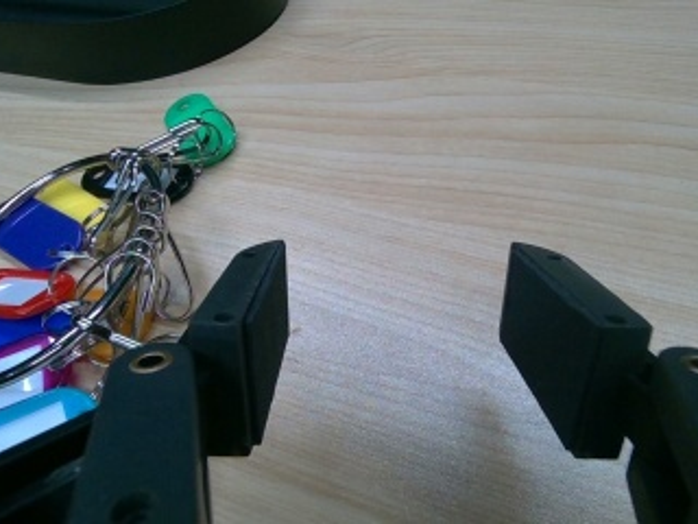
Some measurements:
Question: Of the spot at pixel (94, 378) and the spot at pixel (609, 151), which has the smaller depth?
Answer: Going with the spot at pixel (94, 378).

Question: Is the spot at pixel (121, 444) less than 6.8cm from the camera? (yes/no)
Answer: yes

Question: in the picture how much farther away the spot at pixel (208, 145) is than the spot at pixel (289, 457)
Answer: My estimate is 7cm.

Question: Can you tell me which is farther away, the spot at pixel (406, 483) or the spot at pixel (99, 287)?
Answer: The spot at pixel (99, 287) is further away.

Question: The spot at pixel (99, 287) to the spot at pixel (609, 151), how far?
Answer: It's about 18cm.

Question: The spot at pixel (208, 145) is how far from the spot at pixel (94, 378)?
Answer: Close to 9cm.

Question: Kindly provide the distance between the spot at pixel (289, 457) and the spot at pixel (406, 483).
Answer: Close to 3cm.

